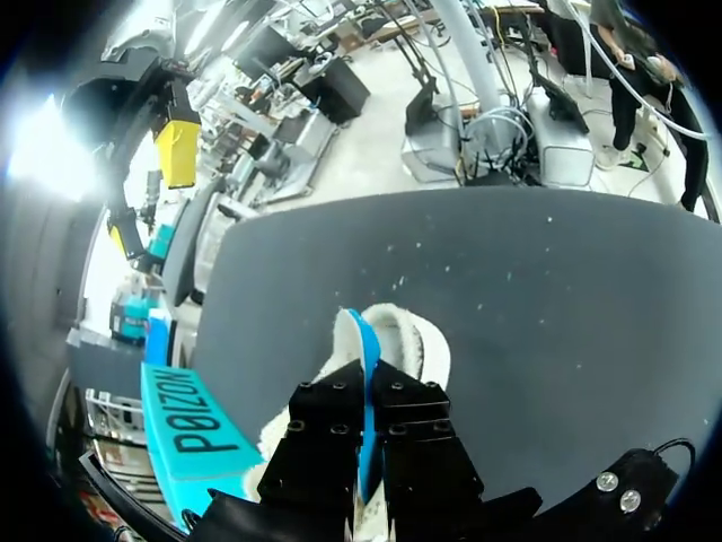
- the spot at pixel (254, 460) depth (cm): 23.8
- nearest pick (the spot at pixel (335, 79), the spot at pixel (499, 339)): spot at pixel (499, 339)
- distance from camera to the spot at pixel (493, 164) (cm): 81.9
